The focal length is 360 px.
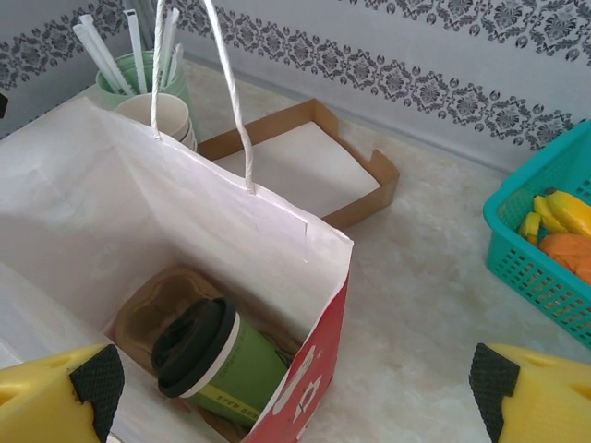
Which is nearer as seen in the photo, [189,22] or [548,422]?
[548,422]

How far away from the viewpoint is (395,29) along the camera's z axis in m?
0.530

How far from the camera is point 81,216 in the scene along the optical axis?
316mm

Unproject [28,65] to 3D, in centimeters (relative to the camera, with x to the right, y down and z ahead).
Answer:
(-48.5, -28.9, 65.2)

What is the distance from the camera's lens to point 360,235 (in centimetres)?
49.3

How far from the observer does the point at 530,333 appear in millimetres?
411

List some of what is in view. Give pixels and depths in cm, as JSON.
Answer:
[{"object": "brown pulp carrier", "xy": [151, 309], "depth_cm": 37.5}, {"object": "takeout coffee", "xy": [222, 364], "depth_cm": 27.0}]

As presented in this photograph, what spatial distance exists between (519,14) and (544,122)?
6.00 inches

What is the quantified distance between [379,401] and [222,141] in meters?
0.400

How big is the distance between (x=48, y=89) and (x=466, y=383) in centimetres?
84.9

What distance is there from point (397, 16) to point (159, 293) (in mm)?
490

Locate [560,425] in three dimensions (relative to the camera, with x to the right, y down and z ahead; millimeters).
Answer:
(47, 36, 64)

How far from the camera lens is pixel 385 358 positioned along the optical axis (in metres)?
0.396

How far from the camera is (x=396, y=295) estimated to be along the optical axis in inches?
17.32

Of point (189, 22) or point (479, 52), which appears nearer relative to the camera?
point (479, 52)

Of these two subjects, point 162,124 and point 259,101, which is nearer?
point 162,124

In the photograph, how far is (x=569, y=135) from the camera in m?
0.453

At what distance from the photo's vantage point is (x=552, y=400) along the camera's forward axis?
0.215ft
